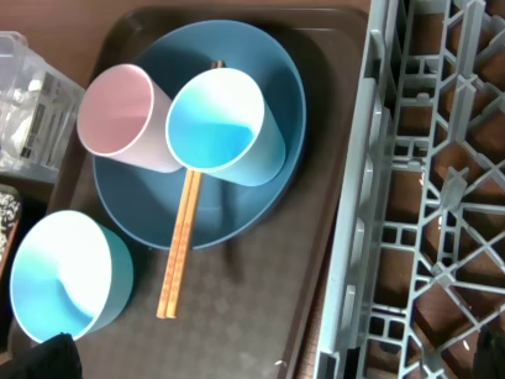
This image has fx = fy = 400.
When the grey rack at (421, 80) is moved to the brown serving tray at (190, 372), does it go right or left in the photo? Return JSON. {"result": "left"}
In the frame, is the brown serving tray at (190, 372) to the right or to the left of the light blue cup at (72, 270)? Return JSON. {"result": "right"}
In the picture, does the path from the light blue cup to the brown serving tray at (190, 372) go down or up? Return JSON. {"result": "down"}
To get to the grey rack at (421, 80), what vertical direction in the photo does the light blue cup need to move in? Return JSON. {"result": "up"}
